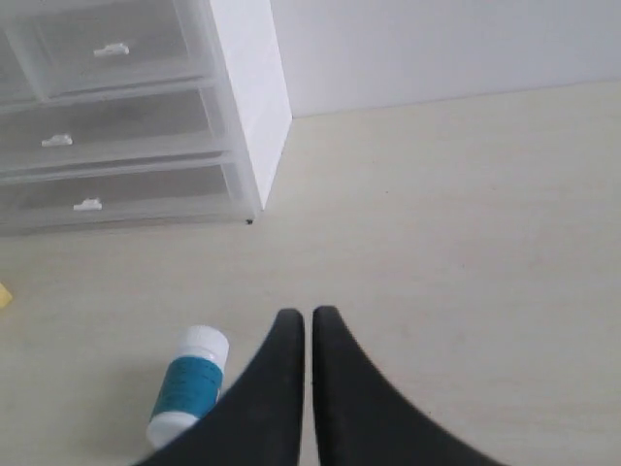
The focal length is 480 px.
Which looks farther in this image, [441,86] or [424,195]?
[441,86]

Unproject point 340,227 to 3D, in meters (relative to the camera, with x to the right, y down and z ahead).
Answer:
(0.030, 0.014, 0.451)

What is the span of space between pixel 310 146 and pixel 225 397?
1.760ft

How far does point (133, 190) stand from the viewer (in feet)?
1.589

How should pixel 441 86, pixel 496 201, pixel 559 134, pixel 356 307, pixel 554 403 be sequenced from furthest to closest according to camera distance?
pixel 441 86 > pixel 559 134 > pixel 496 201 > pixel 356 307 > pixel 554 403

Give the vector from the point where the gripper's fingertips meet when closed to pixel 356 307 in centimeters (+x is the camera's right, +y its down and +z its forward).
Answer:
(3.7, 4.0, 24.6)

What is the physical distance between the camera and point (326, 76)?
2.082ft

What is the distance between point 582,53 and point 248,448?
26.00 inches

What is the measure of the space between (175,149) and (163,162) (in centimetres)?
2.0

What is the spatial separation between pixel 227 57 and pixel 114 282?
0.747ft

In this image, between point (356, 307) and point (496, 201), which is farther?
point (496, 201)

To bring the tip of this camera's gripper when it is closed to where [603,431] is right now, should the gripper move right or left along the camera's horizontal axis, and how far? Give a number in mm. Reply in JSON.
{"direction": "right", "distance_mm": 160}

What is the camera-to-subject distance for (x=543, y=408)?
0.277 metres

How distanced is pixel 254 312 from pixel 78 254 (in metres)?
0.223

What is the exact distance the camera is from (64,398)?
34.4 centimetres

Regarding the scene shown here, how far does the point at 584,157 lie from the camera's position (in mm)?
475

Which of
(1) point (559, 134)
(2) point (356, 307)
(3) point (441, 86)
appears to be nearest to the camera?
(2) point (356, 307)

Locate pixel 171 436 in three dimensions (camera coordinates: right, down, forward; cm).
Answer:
(-8.0, 13.0, 28.0)

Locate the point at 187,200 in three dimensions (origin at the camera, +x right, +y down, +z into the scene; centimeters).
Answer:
(-12.2, -1.3, 48.4)

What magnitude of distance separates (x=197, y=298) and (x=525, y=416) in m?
0.257

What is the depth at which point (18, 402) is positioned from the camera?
34.8 centimetres

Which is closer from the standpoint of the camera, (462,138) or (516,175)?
(516,175)

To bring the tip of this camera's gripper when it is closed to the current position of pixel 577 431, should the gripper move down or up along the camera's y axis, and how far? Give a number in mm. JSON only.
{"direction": "down", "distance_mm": 87}

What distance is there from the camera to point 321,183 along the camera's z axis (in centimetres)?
52.4

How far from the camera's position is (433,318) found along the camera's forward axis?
34.4 cm

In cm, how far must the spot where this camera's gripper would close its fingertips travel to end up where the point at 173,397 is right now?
19.8

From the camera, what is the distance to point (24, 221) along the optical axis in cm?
52.7
